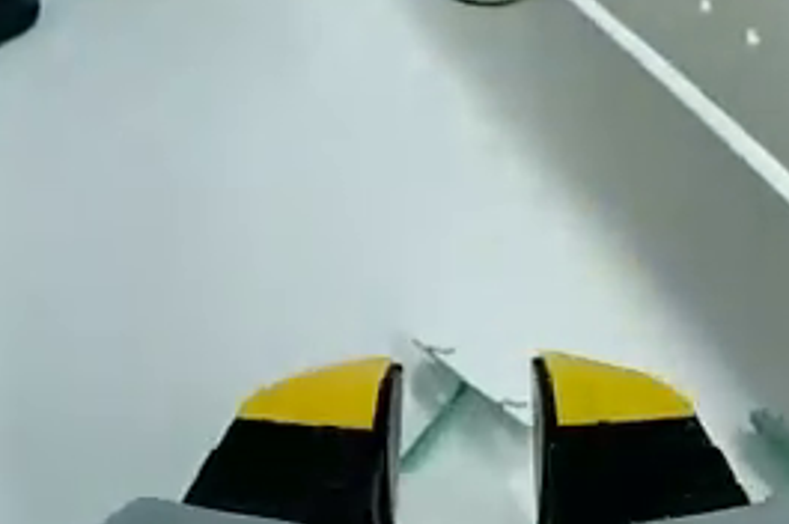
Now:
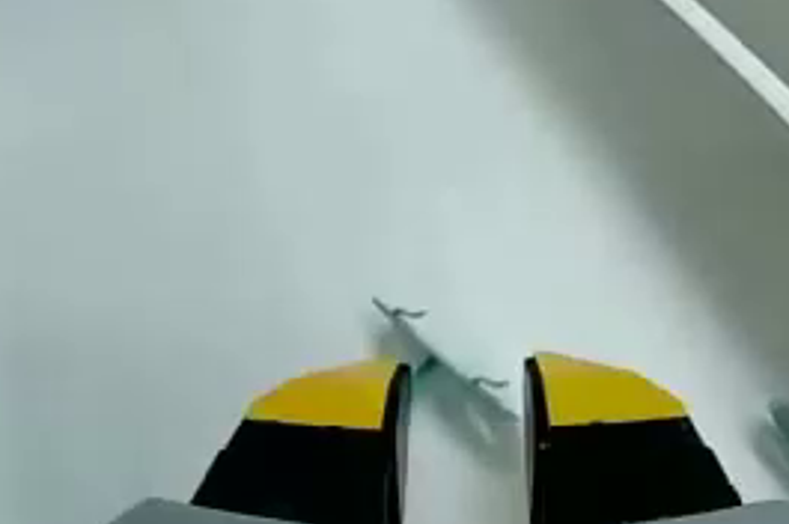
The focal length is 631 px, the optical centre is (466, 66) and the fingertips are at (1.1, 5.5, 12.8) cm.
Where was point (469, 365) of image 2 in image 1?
[495, 390]
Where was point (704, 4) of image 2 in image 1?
[685, 74]
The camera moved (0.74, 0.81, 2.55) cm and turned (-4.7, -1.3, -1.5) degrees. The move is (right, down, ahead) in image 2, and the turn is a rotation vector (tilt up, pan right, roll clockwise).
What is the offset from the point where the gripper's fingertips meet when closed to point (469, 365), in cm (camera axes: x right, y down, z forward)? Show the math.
Match in image 1: (495, 390)
Lens distortion: too large to triangulate
Depth by eye ≈ 14.1 cm
Right of the camera ≈ 0.1 cm
Down from the camera ≈ 7.3 cm
From the fingertips = (right, down, depth) - fingertips = (0.1, 7.3, 14.1) - (1.1, 5.5, 12.8) = (-1.0, 1.8, 1.3) cm
Is that point where the fingertips would close? maybe
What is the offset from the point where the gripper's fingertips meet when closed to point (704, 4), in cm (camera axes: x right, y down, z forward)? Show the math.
Match in image 1: (685, 74)
Lens distortion: too large to triangulate
Depth by eye ≈ 23.1 cm
Right of the camera ≈ 9.2 cm
Down from the camera ≈ -2.4 cm
From the fingertips = (right, down, depth) - fingertips = (9.2, -2.4, 23.1) - (1.1, 5.5, 12.8) = (8.1, -7.9, 10.3) cm
Is that point where the fingertips would close? no
